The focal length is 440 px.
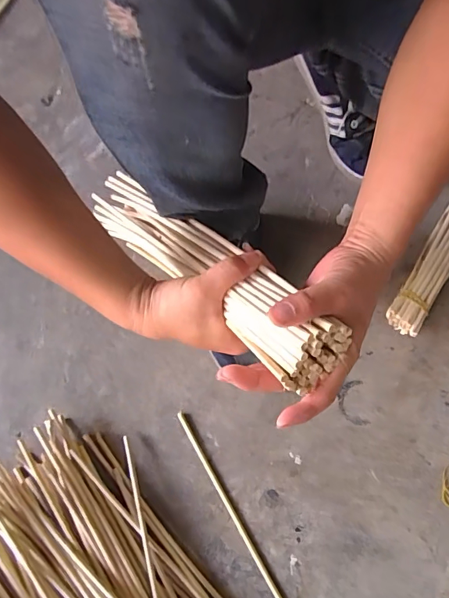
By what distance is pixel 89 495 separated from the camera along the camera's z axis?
550 millimetres

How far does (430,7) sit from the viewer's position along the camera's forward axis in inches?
14.05

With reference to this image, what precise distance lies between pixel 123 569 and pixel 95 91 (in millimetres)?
484

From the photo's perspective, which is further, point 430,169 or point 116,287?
point 116,287

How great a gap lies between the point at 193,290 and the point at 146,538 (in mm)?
331

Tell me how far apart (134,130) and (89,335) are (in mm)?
391

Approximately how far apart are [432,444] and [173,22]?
50.4 cm

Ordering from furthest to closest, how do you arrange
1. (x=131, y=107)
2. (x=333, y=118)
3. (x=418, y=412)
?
(x=333, y=118) > (x=418, y=412) > (x=131, y=107)

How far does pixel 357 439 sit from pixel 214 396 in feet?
0.67

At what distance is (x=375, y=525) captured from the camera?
0.49 meters

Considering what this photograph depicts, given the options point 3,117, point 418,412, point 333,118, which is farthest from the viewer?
point 333,118

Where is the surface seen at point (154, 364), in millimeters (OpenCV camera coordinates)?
(-95, 98, 639)

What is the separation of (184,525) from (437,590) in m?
0.32

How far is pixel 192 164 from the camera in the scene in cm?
41.0

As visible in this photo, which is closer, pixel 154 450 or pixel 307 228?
pixel 154 450

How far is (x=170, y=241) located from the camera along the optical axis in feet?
1.64

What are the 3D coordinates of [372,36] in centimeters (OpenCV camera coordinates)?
(15.7, -26.4, 49.0)

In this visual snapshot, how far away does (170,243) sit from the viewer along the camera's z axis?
49.8 cm

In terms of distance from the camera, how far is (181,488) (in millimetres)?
558

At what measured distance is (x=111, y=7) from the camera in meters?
0.27

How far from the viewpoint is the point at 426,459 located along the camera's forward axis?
1.682 ft

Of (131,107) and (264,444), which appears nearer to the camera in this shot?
(131,107)

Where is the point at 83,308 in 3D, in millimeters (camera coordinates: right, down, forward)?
(-201, 23, 699)
